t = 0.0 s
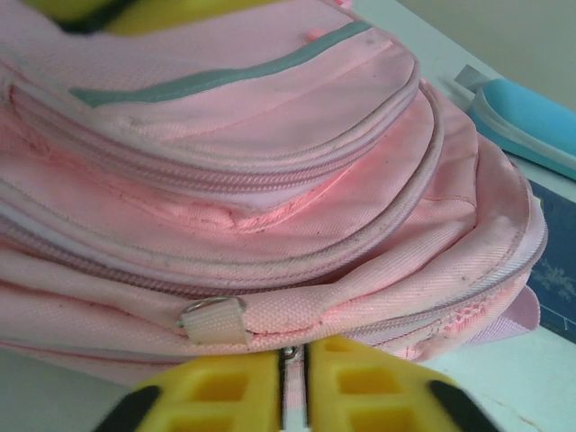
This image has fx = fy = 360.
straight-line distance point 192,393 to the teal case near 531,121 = 0.384 meters.
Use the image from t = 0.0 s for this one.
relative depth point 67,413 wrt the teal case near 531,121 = -0.203 meters.
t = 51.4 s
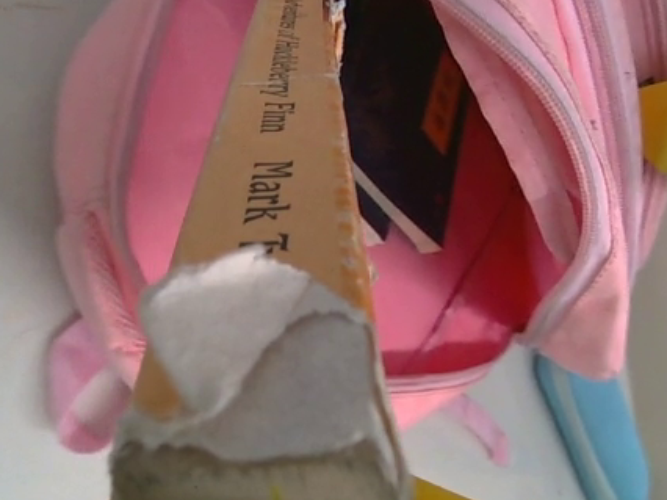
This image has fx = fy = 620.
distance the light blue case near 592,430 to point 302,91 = 0.541 meters.
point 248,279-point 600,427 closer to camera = Point 248,279.
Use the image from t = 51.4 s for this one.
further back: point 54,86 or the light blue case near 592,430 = The light blue case near 592,430.
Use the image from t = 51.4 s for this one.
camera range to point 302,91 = 0.109 meters.
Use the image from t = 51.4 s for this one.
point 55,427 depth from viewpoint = 0.273 meters.
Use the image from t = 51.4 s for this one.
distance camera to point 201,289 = 0.060 meters.
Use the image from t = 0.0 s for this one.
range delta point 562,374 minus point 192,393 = 0.153 meters.
